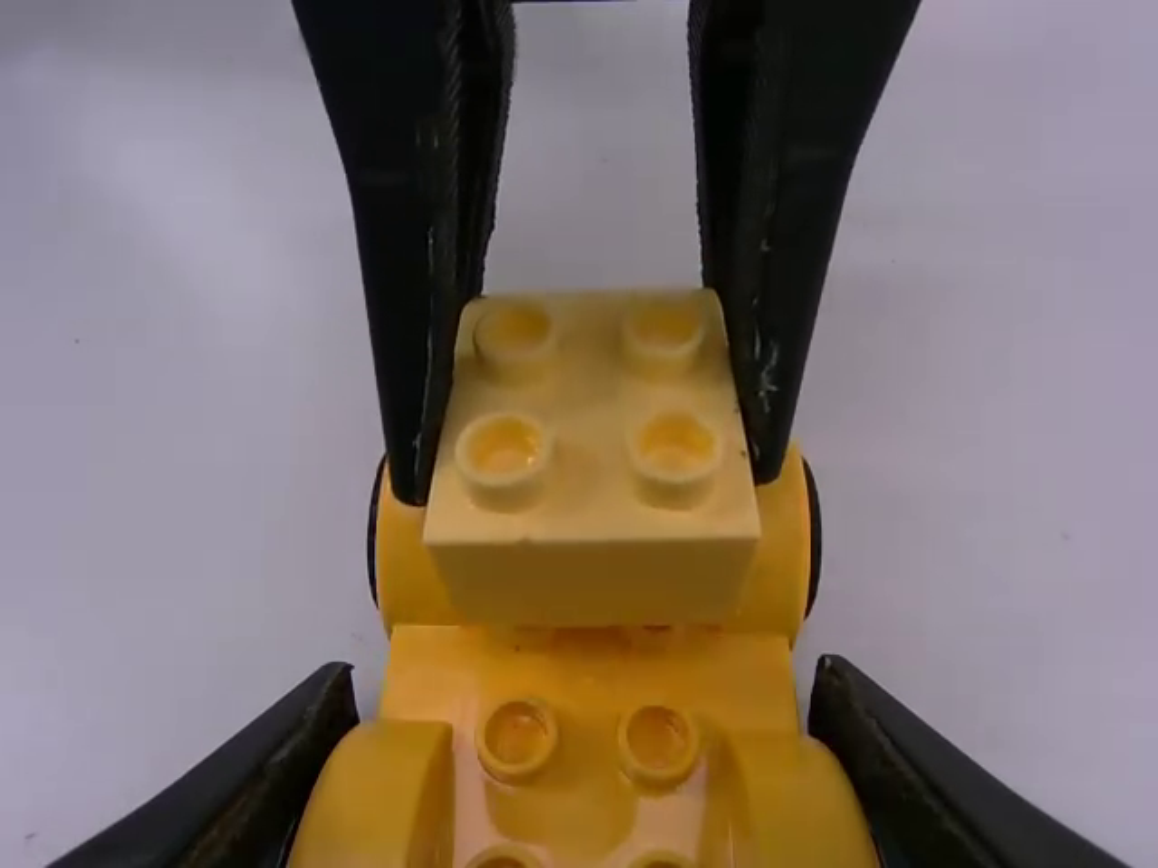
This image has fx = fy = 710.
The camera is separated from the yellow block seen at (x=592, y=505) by 7 centimeters.
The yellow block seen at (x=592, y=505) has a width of 3 centimeters.
